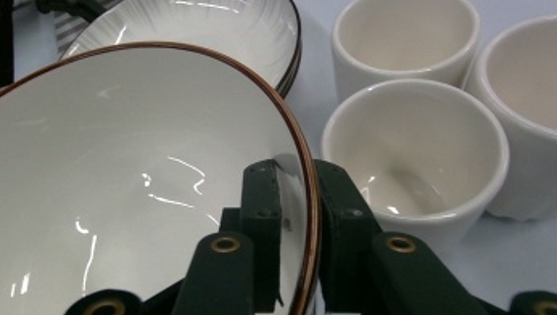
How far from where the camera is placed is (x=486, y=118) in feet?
0.414

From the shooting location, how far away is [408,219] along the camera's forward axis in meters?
0.113

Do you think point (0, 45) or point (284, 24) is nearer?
point (284, 24)

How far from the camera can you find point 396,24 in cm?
18.7

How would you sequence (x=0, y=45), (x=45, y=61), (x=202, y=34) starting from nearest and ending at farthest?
(x=202, y=34) → (x=45, y=61) → (x=0, y=45)

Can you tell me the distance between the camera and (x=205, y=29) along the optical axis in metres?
0.275

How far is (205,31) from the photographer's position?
0.275 m

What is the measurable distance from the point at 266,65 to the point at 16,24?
334 mm

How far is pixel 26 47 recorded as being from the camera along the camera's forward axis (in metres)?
0.352

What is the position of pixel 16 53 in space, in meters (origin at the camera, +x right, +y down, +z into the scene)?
(-0.270, -0.107, 0.349)

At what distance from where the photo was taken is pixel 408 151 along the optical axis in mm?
170

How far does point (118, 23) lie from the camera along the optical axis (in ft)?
0.910

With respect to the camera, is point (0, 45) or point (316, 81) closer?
point (316, 81)

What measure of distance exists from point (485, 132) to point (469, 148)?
1.1 centimetres

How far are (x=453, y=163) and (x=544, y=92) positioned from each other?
0.060 m

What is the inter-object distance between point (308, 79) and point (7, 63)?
0.403 m

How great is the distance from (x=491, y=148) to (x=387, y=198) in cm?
6.6

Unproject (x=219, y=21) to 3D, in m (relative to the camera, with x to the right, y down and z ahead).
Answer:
(-0.046, -0.106, 0.274)

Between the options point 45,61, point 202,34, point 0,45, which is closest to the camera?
point 202,34

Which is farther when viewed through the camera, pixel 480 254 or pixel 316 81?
pixel 316 81

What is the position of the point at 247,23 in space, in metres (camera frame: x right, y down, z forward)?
(-0.024, -0.100, 0.263)

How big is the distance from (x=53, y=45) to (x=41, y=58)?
1.9 cm

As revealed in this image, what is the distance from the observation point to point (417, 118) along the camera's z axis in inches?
5.93
